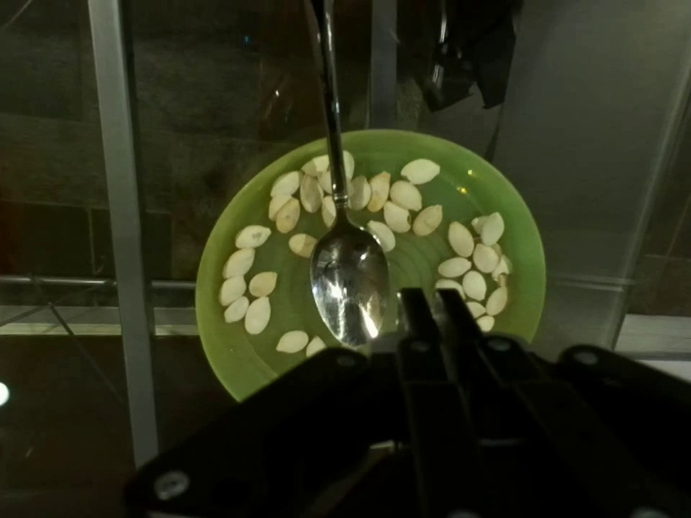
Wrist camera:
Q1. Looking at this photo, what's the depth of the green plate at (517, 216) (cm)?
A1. Depth: 27.0 cm.

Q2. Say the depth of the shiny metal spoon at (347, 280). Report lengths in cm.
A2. Looks like 25.9 cm.

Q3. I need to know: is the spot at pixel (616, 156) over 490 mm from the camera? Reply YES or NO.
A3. NO

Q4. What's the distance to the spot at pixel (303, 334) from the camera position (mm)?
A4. About 299 mm.

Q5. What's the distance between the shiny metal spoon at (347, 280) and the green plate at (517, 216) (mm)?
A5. Around 93 mm, point to point.

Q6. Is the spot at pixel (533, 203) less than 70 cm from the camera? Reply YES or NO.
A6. YES

